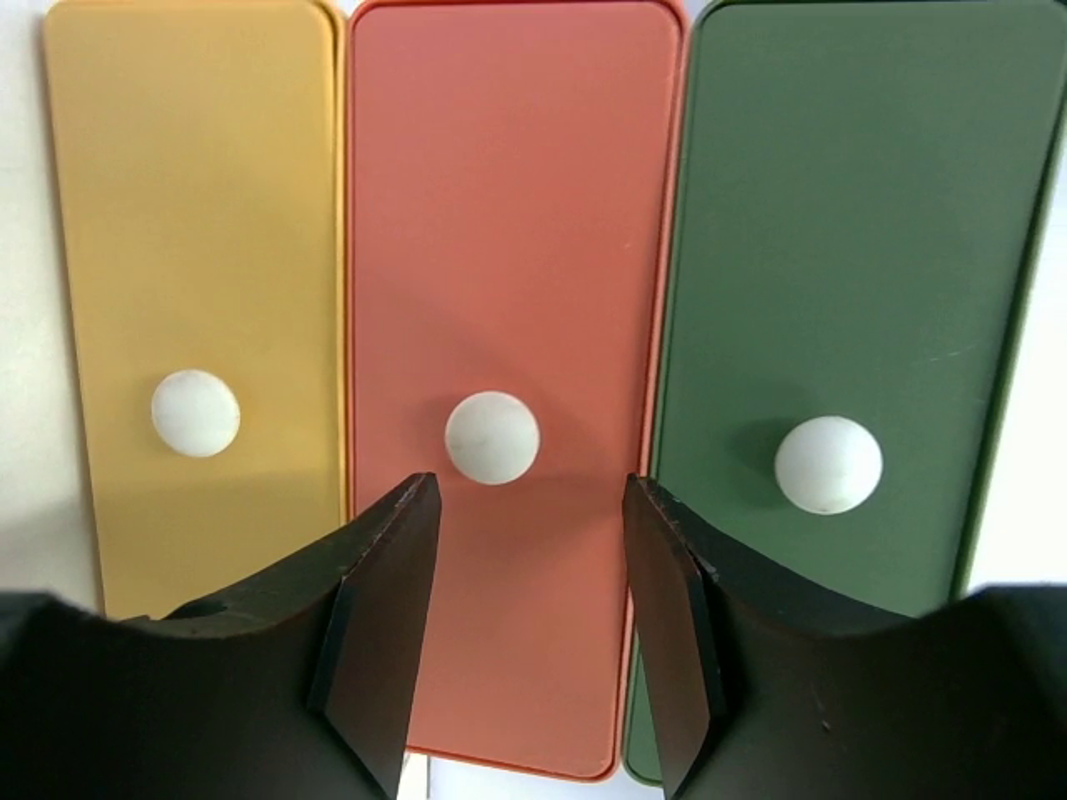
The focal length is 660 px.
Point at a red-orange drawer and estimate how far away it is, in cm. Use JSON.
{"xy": [512, 125], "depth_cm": 13.6}
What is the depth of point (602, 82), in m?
0.131
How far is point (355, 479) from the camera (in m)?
0.159
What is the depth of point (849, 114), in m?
0.127
